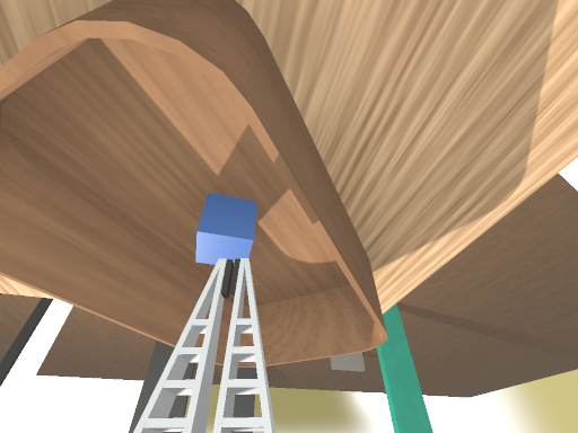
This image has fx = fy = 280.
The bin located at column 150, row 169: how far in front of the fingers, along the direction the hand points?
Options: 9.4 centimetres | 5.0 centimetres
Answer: 5.0 centimetres
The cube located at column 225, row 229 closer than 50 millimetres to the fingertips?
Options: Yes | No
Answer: Yes
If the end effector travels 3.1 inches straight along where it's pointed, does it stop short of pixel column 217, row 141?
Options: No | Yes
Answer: No
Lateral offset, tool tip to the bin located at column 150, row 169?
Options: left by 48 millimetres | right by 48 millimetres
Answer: left by 48 millimetres
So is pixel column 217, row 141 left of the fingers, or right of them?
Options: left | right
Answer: left
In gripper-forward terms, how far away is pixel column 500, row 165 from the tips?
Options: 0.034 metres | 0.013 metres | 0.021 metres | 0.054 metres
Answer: 0.054 metres
